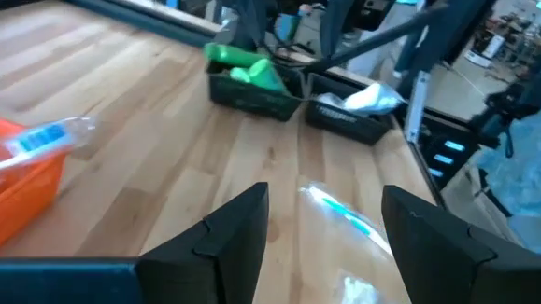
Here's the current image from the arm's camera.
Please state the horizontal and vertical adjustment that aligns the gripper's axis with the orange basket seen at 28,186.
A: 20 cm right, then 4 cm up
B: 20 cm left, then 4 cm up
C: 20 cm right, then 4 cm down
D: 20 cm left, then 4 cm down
D
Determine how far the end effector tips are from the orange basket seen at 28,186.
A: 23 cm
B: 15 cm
A
